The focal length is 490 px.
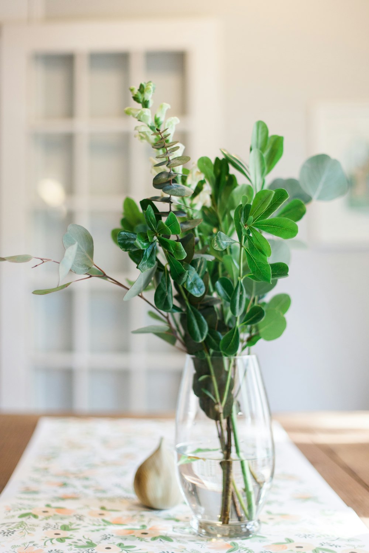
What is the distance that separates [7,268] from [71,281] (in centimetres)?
188

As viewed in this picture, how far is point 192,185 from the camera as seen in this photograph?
530 mm

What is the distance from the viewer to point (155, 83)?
227cm

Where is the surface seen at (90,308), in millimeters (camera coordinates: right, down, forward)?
(-439, 147, 2277)

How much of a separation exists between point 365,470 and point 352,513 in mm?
191

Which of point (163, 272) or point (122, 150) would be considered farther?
point (122, 150)

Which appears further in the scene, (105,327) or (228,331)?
(105,327)

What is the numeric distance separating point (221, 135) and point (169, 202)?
1.85 m

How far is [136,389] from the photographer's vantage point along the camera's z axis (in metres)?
2.21

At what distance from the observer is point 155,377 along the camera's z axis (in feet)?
7.37

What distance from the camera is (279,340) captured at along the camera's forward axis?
225 centimetres

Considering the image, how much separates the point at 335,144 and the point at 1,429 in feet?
6.16

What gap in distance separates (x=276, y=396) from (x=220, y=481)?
1.82 meters

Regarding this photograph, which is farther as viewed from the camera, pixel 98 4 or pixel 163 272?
pixel 98 4

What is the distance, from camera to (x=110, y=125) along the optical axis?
2.23 metres

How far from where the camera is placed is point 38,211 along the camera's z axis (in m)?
2.27

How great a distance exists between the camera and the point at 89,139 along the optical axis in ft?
7.43

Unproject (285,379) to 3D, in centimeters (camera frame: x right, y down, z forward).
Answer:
(46, 47, 225)

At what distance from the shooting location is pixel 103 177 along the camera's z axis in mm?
2299

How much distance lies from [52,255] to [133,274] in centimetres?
42

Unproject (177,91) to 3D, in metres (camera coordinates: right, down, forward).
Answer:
(-0.03, -0.87, 2.28)
